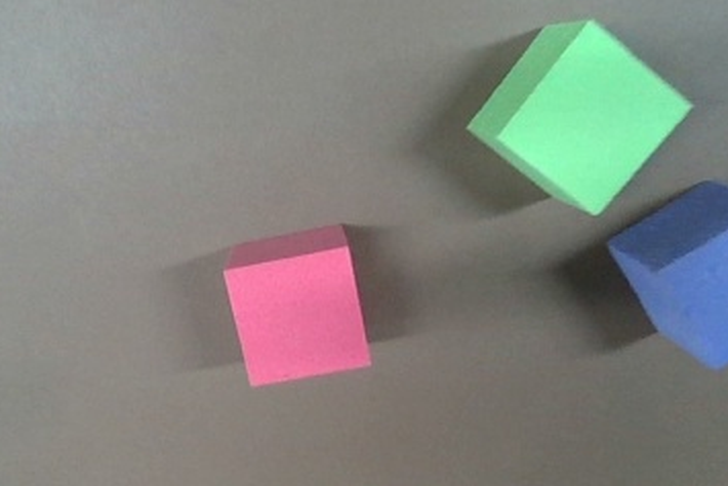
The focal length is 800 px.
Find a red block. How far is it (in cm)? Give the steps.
Location: (296, 306)
Edges: (235, 319), (360, 294)
Size in pixels = √((360 - 235)² + (319 - 294)²) = 127 px
True size ≈ 6.0 cm
Depth = focal length · true size / size in pixels = 800 · 6.0 / 127 = 37.8 cm
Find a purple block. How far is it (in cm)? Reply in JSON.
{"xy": [722, 273], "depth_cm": 36.5}
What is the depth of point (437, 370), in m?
0.45
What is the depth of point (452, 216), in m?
0.42
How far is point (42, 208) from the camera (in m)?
0.43
